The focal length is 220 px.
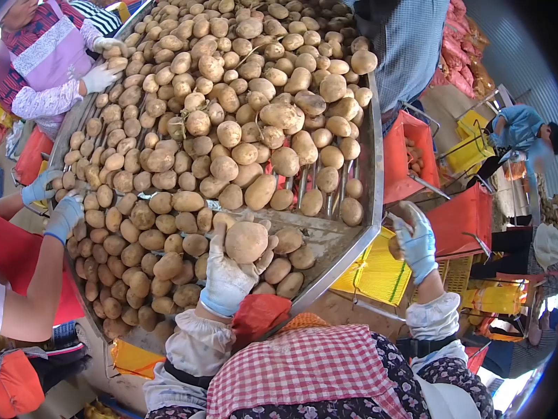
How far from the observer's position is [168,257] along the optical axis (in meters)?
0.37

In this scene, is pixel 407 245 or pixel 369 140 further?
pixel 369 140

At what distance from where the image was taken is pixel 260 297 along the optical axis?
0.37 meters

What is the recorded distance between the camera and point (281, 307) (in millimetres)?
367

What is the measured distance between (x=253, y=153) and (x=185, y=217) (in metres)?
0.19

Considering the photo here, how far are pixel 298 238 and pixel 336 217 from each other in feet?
0.39

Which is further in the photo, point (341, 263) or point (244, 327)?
point (341, 263)

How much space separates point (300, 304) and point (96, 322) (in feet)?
1.79

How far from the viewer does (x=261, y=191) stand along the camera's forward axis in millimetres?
437

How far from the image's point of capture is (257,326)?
350mm

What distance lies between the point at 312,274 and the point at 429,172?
69.8 cm

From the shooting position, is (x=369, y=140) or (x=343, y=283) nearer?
(x=369, y=140)

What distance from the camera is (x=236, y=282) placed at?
307mm

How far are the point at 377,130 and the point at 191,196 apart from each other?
1.571ft

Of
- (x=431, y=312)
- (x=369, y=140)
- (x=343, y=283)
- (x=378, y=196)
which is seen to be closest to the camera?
(x=431, y=312)

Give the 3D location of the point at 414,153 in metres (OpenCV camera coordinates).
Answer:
(0.637, -0.260, 0.824)

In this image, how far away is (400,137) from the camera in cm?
69.1

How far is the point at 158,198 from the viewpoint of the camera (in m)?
0.41

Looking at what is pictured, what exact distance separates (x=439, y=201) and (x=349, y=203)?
1.53 m

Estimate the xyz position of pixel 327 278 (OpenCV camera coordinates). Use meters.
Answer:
(0.102, 0.139, 0.416)

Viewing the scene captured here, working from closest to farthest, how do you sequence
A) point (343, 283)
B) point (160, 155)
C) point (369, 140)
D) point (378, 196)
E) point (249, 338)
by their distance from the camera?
point (249, 338) < point (160, 155) < point (378, 196) < point (369, 140) < point (343, 283)

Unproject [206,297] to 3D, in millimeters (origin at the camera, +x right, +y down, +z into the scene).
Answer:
(-108, 134, 293)

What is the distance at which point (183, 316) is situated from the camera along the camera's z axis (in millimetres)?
289
